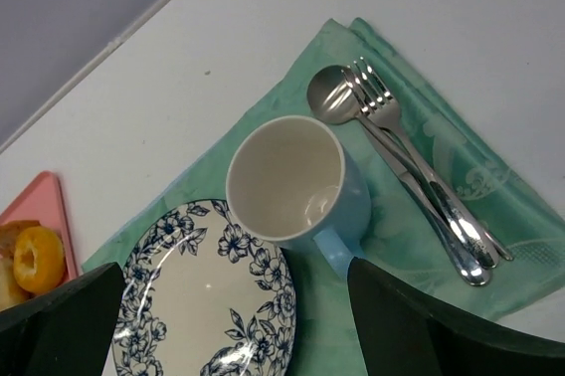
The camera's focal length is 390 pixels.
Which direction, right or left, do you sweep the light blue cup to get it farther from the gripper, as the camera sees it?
Right
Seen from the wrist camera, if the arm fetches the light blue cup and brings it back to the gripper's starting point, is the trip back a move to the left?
Yes
